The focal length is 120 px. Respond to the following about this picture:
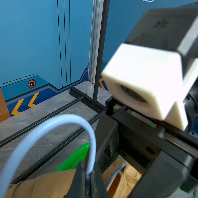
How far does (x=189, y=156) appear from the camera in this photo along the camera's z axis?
99mm

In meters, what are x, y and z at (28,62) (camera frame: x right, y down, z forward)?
(-0.325, -0.158, 0.534)

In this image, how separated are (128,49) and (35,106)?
663 millimetres

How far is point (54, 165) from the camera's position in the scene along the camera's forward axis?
1.343ft

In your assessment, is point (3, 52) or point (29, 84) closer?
point (3, 52)

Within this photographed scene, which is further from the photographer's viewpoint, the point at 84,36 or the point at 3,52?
the point at 84,36

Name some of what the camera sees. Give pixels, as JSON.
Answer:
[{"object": "pale blue hanger", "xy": [61, 121]}]

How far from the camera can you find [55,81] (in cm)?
71.3

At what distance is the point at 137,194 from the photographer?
91mm

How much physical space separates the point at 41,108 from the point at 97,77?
0.330 m

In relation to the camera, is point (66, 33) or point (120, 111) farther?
point (66, 33)

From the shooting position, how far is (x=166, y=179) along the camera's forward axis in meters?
0.091

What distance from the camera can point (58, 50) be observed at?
2.115ft

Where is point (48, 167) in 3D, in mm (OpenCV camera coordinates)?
(-172, 217, 401)

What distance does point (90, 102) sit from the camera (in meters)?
0.672

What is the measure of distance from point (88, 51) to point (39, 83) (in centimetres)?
40.8

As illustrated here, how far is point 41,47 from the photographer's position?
56.0 cm
